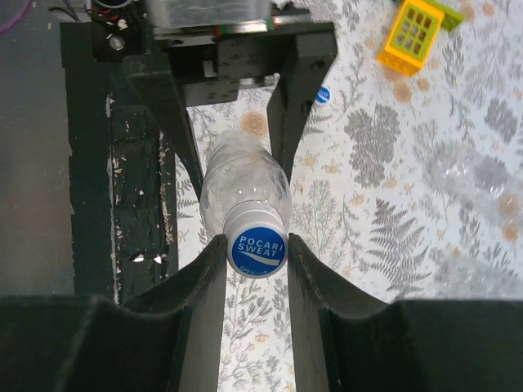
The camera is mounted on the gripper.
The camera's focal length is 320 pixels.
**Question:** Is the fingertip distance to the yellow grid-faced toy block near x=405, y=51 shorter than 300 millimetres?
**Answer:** No.

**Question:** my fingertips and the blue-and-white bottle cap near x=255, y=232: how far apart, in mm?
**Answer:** 8 millimetres.

